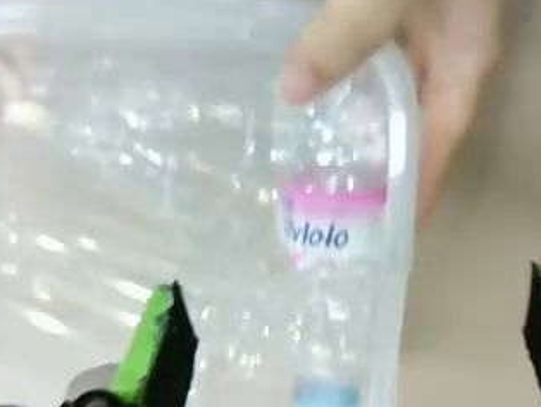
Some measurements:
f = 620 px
Input: How far back from the lens is the surface at 474,166, in inches? No need to be exact.
Output: The distance from the camera to the surface at 474,166 is 15 inches.
Input: How far back from the lens is the surface at 536,404, in inches? No need to be exact.
Output: The distance from the camera to the surface at 536,404 is 15 inches.
Input: How far back from the lens is the surface at 500,302, in inches? No need to be exact.
Output: The distance from the camera to the surface at 500,302 is 15 inches.
Input: How far back from the lens is the surface at 524,56, in inches? No need to be exact.
Output: The distance from the camera to the surface at 524,56 is 14 inches.
Input: How far back from the lens is the surface at 490,378, in inches? No need to be exact.
Output: The distance from the camera to the surface at 490,378 is 16 inches.
Input: How far back from the lens is the surface at 417,311, in inches? No need to be exact.
Output: The distance from the camera to the surface at 417,311 is 16 inches.
Input: Camera-to-surface at 217,228 range, in inches? No need to be exact.
Output: Along the camera's viewing axis, the surface at 217,228 is 15 inches out.
Input: If I drew a straight line from the surface at 524,56 to the surface at 417,311, how long would it be, in inches? No need to be exact.
Output: In the real scene, the surface at 524,56 and the surface at 417,311 are separated by 7 inches, point to point.
